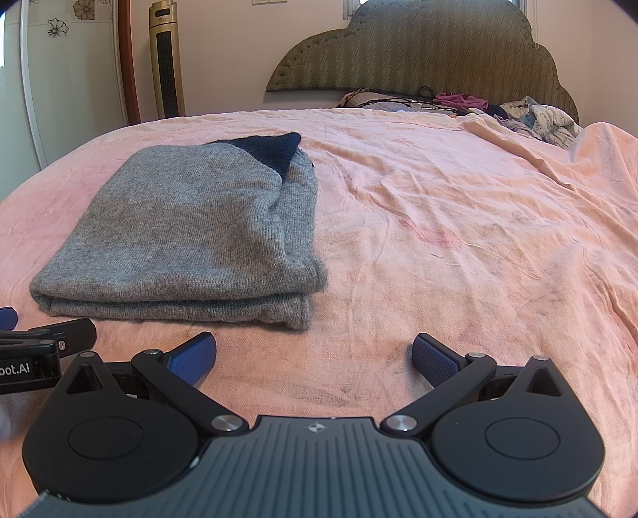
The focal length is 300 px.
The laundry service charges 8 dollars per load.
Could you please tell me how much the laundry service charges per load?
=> 8 dollars
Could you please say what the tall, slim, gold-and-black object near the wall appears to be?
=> It appears to be a tower fan or heater.
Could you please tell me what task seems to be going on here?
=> A robotic gripper seems to be folding or handling clothing on a bed.
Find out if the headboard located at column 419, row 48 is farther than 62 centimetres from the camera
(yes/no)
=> Yes.
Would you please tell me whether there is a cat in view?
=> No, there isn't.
